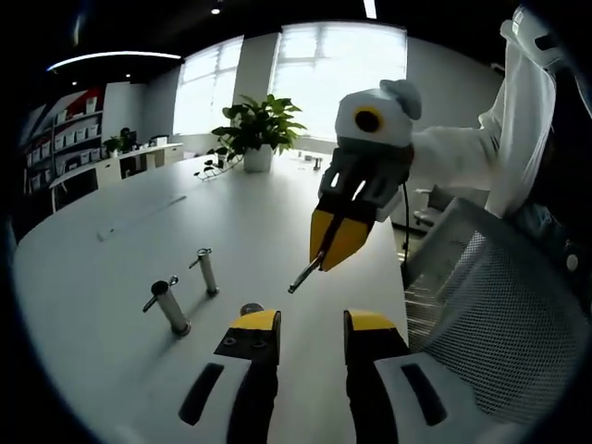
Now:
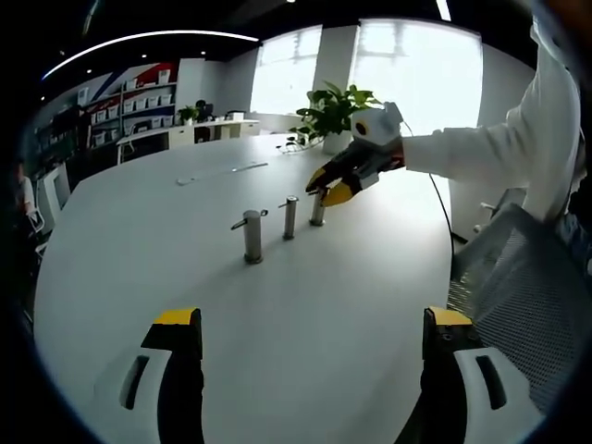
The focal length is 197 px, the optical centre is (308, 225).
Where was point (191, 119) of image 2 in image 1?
[116, 150]
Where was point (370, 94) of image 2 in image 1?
[288, 102]
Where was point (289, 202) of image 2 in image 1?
[200, 257]
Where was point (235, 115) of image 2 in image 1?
[158, 140]
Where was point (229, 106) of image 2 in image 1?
[153, 132]
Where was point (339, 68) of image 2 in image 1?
[258, 79]
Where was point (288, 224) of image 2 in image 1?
[207, 280]
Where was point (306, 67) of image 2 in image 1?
[226, 81]
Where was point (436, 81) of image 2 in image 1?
[358, 79]
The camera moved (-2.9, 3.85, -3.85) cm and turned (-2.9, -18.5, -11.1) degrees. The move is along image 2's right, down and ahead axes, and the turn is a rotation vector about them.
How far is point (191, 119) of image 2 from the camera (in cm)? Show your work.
Same point in image 1: (116, 150)
Lens distortion: too large to triangulate
Depth by eye: about 244.2 cm
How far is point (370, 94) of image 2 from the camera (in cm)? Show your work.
Same point in image 1: (288, 102)
Lens distortion: too large to triangulate
Depth by eye: about 69.2 cm
